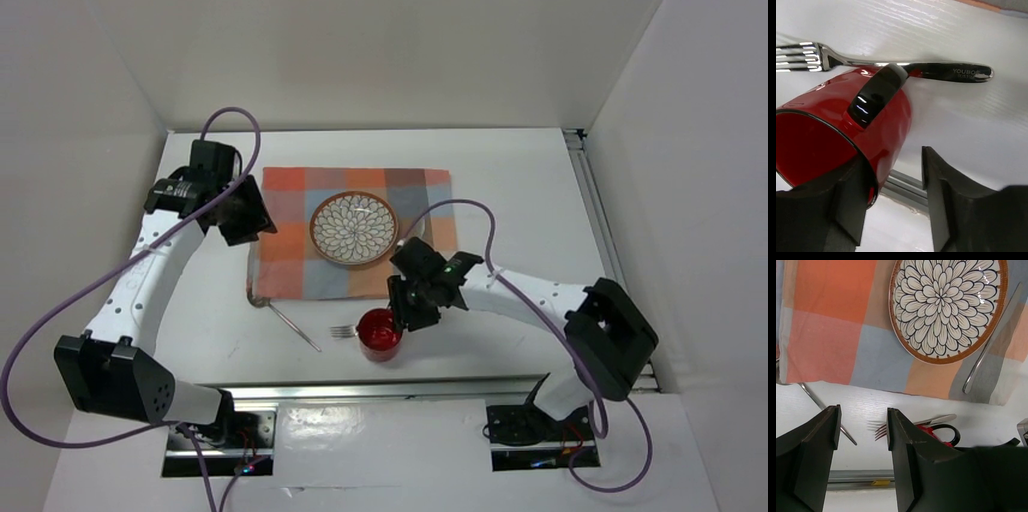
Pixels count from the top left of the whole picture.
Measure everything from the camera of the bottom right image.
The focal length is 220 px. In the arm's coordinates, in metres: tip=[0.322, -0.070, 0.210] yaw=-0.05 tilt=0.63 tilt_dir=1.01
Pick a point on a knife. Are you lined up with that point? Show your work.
Knife: pixel (1009, 310)
Where the gripper would land if it went straight down: (825, 358)
Error right in the picture ~ 0.342 m
Error up in the picture ~ 0.070 m
Picture right, in the arm's axes = (cos(yaw), sin(yaw)) = (cos(-0.05), sin(-0.05)) = (0.999, -0.050)
Picture up, in the arm's axes = (-sin(yaw), cos(yaw)) = (0.050, 0.999)
Move = error right * picture right + error up * picture up = 0.342 * (0.999, -0.050) + 0.070 * (0.050, 0.999) = (0.345, 0.053) m
New position = tip + move = (0.322, -0.070) + (0.345, 0.053) = (0.667, -0.017) m
Length of the move = sqrt(0.345**2 + 0.053**2) = 0.349 m
Lined up (within 0.02 m)? 0.349 >= 0.02, so no
